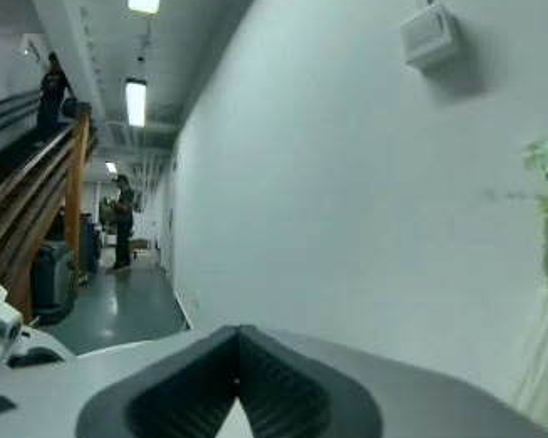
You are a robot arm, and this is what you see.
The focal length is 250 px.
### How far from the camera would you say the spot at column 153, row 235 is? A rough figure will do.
about 451 cm

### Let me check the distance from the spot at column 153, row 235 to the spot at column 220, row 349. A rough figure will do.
about 498 cm

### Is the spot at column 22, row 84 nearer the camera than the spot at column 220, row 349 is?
no

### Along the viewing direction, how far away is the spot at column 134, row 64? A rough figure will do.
about 210 cm

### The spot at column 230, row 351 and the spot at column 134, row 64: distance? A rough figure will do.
about 295 cm

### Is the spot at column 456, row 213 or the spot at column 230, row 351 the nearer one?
the spot at column 230, row 351

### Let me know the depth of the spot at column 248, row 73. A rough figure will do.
about 109 cm

